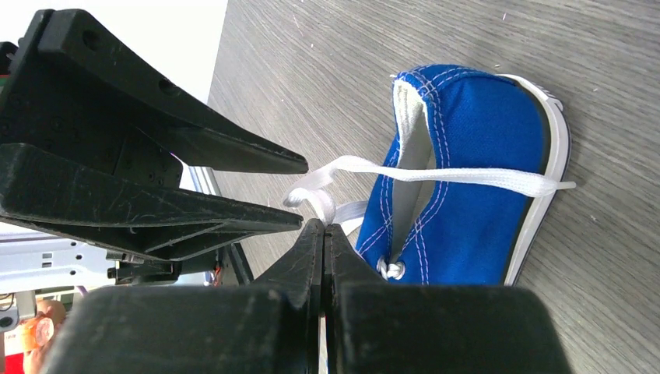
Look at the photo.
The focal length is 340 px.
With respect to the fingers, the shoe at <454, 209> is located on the right.
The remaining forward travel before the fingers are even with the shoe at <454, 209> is 0.011 m.
